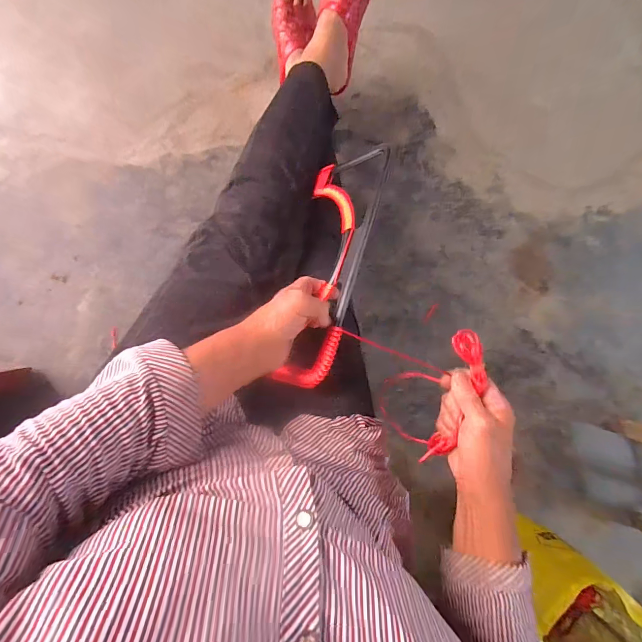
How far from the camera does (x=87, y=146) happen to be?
716 mm

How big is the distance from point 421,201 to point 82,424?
0.792 m

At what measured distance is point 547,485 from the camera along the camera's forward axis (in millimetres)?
852

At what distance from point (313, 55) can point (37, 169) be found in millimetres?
581

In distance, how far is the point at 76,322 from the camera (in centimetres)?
70.1

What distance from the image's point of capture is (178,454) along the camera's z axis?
0.300 meters

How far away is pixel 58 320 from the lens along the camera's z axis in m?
0.696

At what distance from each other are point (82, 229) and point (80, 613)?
708 millimetres

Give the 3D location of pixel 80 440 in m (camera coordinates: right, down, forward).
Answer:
(-0.176, 0.087, 0.255)

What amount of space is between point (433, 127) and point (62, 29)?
0.779 meters

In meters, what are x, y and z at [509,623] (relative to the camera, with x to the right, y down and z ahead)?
(0.172, 0.277, 0.320)

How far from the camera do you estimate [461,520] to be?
37.5 cm

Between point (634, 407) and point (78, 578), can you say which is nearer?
point (78, 578)

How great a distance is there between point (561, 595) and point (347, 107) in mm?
1068

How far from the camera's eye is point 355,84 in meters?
0.828

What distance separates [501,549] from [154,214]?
0.803 metres

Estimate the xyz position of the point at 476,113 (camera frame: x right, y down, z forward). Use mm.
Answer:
(464, -618, 1044)

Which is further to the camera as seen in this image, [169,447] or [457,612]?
[457,612]

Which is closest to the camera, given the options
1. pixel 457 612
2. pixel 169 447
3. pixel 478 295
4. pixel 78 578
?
pixel 78 578

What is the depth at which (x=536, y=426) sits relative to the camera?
2.812 feet

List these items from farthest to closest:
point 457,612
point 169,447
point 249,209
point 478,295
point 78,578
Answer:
point 478,295
point 249,209
point 457,612
point 169,447
point 78,578

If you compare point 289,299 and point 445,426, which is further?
point 445,426

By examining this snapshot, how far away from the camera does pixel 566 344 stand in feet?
2.884
